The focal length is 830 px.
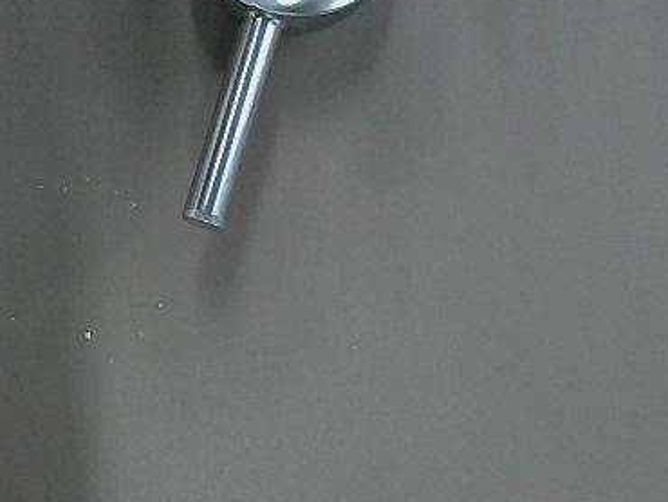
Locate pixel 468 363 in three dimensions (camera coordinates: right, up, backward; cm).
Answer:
(6.4, -5.4, -40.9)

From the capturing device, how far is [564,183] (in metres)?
0.417

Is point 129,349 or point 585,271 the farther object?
point 585,271

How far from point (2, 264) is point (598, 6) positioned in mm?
313

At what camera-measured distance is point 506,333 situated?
1.351ft

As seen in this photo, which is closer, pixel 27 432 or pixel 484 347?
pixel 27 432

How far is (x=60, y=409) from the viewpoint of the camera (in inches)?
15.13

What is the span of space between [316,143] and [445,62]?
73mm

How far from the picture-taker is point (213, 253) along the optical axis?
1.297ft

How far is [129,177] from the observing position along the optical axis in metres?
0.391

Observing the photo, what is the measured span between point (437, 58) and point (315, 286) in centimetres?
12.5

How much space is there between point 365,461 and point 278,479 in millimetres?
42

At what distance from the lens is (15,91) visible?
1.264 feet

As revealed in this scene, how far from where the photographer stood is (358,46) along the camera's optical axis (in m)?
0.406

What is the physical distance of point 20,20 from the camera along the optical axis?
1.268ft

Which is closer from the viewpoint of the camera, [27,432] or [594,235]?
[27,432]

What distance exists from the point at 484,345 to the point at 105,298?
0.183 m

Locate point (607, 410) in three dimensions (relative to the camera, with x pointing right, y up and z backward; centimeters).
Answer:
(13.1, -7.7, -41.7)

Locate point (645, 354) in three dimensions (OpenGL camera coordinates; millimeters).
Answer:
(149, -50, -420)

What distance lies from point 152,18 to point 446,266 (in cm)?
18.4

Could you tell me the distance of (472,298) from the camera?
0.410m
